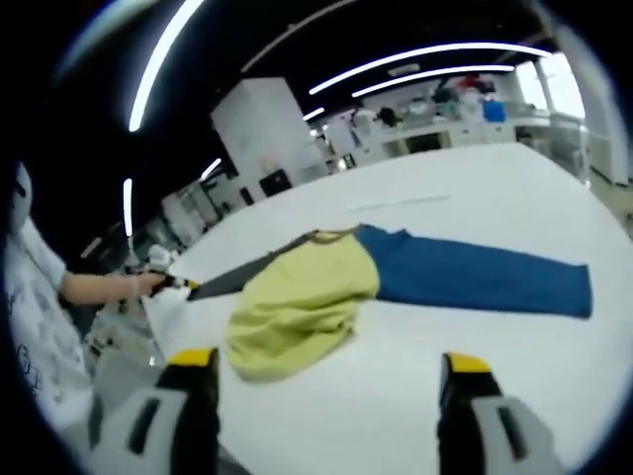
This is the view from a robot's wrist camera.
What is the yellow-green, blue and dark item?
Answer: a long-sleeved shirt
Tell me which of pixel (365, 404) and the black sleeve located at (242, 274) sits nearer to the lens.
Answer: pixel (365, 404)
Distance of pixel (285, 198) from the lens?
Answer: 1198 mm
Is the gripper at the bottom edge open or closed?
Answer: open
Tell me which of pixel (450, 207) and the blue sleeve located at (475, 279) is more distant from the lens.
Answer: pixel (450, 207)
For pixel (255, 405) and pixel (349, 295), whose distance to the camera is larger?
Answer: pixel (349, 295)
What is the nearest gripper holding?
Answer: nothing
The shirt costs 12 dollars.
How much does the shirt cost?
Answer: 12 dollars
